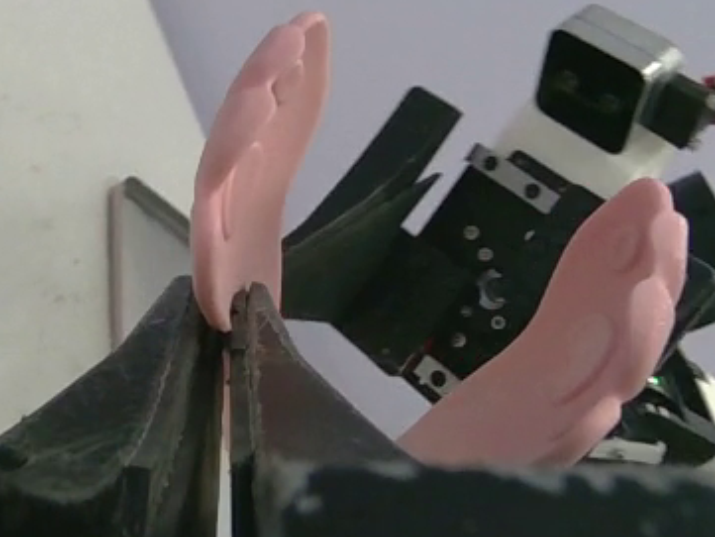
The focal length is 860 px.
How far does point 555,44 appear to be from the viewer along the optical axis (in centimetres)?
31.5

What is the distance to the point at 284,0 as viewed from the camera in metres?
0.88

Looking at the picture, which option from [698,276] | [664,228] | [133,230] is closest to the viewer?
[664,228]

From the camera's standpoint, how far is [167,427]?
0.09 m

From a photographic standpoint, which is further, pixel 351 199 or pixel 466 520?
pixel 351 199

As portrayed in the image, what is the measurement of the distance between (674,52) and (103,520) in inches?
11.98

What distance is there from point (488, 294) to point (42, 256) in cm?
34.7

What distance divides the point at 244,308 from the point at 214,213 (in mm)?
15

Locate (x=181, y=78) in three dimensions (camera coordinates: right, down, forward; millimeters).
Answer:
(-187, -202, 883)

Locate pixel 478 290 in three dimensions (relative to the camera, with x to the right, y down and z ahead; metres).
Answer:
(0.045, 0.008, 0.337)

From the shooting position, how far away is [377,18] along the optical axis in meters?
0.86

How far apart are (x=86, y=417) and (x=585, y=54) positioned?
0.27 m

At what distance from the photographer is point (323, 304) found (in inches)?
12.82

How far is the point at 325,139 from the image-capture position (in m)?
0.89

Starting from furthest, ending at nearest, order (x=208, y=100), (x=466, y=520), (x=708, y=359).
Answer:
1. (x=208, y=100)
2. (x=708, y=359)
3. (x=466, y=520)

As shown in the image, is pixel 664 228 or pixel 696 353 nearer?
pixel 664 228

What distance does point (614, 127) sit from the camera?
0.32 m

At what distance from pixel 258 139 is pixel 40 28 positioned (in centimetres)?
60.9

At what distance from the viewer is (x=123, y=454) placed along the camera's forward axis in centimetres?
7.5

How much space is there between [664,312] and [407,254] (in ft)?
0.68

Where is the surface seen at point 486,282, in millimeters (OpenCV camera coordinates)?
(48, 5, 336)

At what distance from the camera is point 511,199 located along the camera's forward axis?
33.5 cm

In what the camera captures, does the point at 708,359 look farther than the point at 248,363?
Yes
